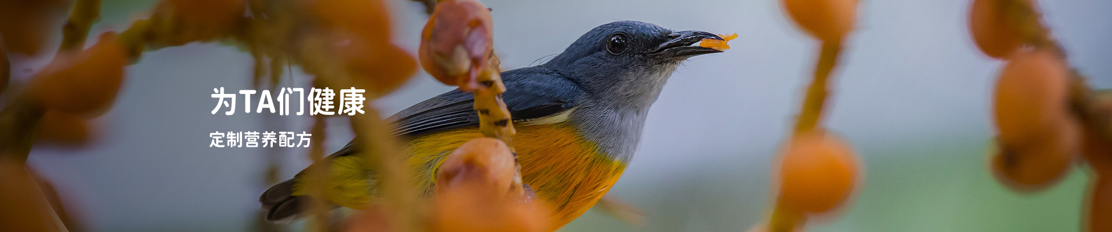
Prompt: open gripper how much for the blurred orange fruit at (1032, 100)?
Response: It's about 1.3 cm across.

